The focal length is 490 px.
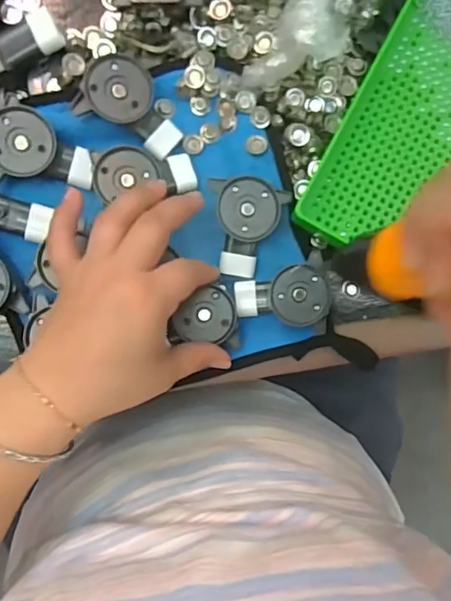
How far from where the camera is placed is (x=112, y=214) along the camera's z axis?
0.296m

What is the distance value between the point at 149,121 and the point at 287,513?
27.8 cm

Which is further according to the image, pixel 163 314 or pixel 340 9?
pixel 340 9

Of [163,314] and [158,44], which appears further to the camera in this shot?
[158,44]

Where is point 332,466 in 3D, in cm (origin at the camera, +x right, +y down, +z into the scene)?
(8.3, 12.9, 36.0)

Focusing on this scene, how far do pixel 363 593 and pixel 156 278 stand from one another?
0.200 metres

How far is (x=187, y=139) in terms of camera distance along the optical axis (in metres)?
0.367

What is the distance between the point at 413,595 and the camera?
0.758ft

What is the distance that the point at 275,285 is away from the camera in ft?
1.115

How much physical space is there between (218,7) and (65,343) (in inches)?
10.09

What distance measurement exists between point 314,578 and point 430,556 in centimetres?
8.6

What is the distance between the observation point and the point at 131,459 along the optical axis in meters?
0.355

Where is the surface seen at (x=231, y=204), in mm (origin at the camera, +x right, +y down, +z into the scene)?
(5, -62, 341)

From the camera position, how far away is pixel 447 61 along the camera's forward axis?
0.363 metres

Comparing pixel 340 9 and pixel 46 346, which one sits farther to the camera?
pixel 340 9

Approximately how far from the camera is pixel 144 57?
36.8 cm

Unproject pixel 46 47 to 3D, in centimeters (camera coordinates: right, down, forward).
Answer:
(-11.4, -16.1, 35.2)

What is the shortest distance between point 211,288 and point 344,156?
5.35 inches

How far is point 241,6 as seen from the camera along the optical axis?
0.367m

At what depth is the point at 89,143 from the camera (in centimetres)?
35.5

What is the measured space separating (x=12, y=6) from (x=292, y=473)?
373 millimetres
